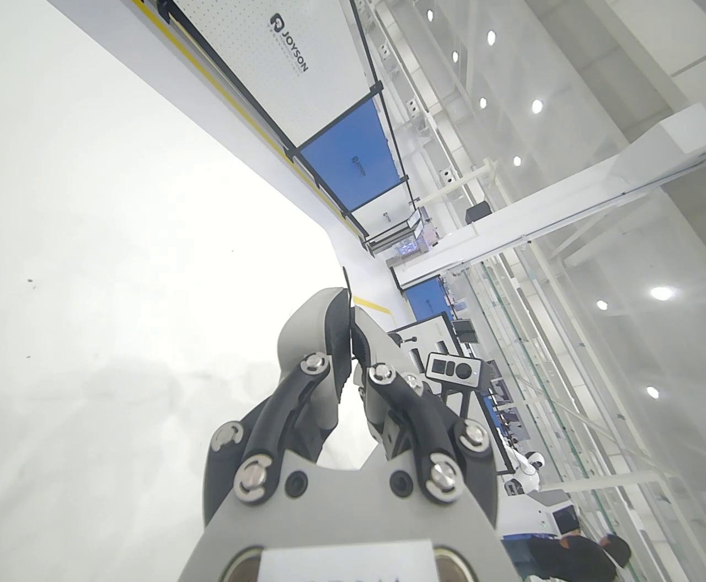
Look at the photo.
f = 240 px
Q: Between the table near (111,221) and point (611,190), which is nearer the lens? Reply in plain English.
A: Point (611,190) and the table near (111,221) differ in depth, and the closer of them is the table near (111,221).
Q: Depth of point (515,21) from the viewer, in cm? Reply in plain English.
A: Looking through the camera, point (515,21) is about 299 cm away.
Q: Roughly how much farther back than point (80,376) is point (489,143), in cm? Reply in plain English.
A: Point (489,143) is more remote from the camera than point (80,376) by 393 cm.
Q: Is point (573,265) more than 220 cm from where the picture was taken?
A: Yes
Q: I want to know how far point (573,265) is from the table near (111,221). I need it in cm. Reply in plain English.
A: The 3D distance between point (573,265) and the table near (111,221) comes to 511 cm.
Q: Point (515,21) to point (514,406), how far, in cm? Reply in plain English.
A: The direct distance between point (515,21) and point (514,406) works out to 545 cm.
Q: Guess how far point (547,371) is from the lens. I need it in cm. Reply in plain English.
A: The estimated depth of point (547,371) from the camera is 428 cm.
